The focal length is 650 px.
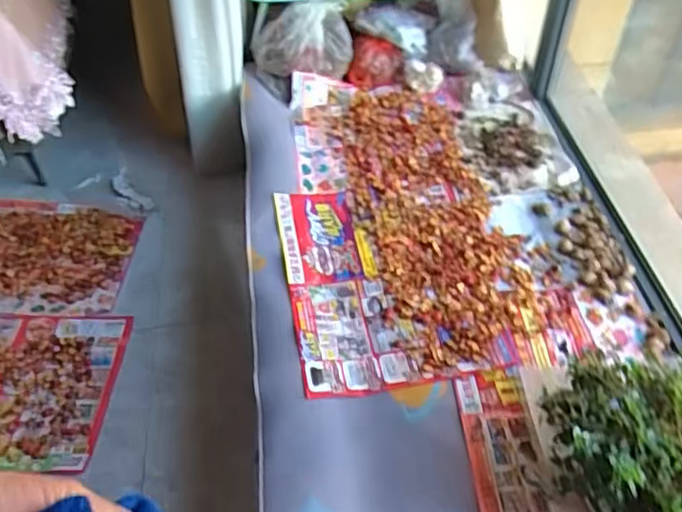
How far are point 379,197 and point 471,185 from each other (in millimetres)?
231

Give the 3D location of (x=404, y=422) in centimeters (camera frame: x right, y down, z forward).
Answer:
(11.6, 30.2, 118.1)

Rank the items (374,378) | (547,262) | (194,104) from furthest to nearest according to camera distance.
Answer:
(194,104) → (547,262) → (374,378)

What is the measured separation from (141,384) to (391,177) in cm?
79.5

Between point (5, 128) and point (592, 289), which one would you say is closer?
point (592, 289)

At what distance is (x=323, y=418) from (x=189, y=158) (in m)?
1.439

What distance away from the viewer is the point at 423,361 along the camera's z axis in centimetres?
126.7

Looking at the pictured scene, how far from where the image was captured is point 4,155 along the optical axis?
191.7 cm

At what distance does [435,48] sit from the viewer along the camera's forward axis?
1872mm

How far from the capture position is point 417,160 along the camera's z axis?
5.345 ft

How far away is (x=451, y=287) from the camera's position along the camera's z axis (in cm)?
137.3

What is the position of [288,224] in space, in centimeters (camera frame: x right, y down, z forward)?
(-12.4, -7.6, 153.2)

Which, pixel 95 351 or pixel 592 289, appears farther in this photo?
pixel 95 351

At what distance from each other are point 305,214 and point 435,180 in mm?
333

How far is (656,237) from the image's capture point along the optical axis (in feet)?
4.790

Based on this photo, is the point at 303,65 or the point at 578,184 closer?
the point at 578,184

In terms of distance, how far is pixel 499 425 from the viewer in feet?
3.834

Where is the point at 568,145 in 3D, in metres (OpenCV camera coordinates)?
(0.598, -0.291, 1.689)

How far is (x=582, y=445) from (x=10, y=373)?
1.373 metres

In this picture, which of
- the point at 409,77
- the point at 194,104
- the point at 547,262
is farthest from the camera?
the point at 194,104

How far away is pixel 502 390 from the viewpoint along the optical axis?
121.4 centimetres

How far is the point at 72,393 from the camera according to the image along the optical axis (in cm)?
160.2

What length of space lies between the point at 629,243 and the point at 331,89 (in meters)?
0.915
